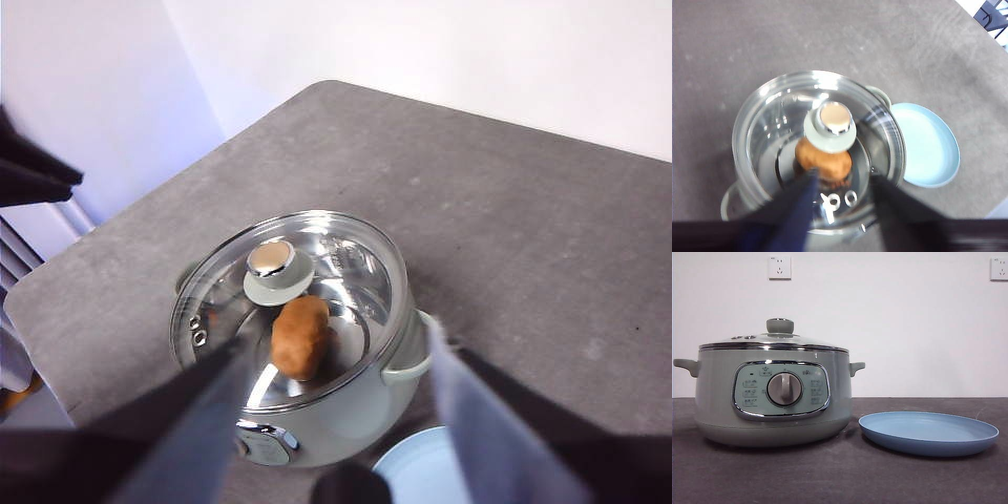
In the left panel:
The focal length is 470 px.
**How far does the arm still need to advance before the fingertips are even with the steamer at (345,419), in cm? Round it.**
22 centimetres.

